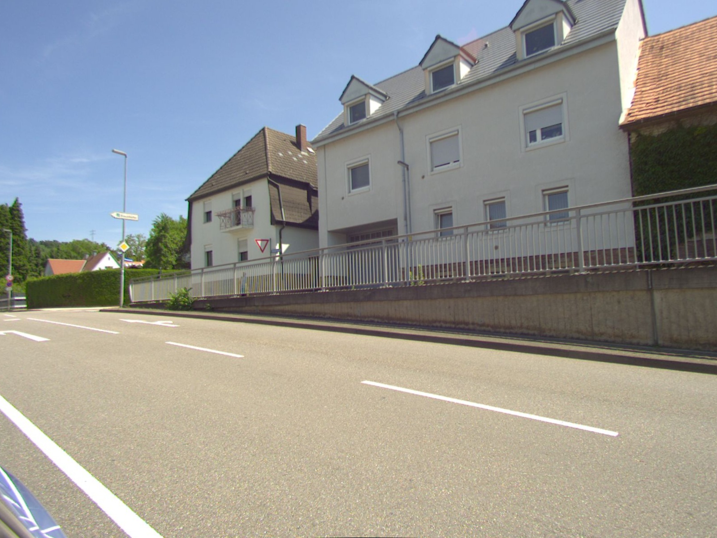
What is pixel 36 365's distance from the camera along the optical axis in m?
7.68

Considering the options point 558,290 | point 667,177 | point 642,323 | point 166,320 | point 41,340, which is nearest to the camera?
point 642,323

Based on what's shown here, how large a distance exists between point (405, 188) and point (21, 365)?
47.7 ft

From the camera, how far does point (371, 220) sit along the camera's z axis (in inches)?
796

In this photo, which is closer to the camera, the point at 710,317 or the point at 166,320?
the point at 710,317

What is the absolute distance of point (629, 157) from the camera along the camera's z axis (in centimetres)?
1357

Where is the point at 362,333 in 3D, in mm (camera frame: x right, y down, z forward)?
(103, 1524, 10844)

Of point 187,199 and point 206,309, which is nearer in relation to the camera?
point 206,309

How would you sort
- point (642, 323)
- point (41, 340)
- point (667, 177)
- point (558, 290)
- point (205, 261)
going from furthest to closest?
point (205, 261)
point (667, 177)
point (41, 340)
point (558, 290)
point (642, 323)

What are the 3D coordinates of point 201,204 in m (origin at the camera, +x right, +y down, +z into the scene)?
(-10.25, -4.12, 29.51)

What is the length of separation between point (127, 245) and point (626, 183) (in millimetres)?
25119

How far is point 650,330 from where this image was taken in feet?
25.2

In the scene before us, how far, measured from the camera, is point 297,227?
25562 millimetres

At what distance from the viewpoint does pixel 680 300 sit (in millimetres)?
7389

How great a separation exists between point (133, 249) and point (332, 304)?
15850 millimetres

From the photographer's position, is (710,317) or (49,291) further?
(49,291)

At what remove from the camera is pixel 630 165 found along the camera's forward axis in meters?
13.5

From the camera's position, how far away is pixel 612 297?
812 centimetres

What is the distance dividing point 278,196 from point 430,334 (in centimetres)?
1741

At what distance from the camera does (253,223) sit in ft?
84.9

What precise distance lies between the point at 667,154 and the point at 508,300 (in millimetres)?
7670

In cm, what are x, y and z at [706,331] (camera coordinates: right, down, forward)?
(566, 99, 714)

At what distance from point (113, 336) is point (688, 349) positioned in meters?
12.4
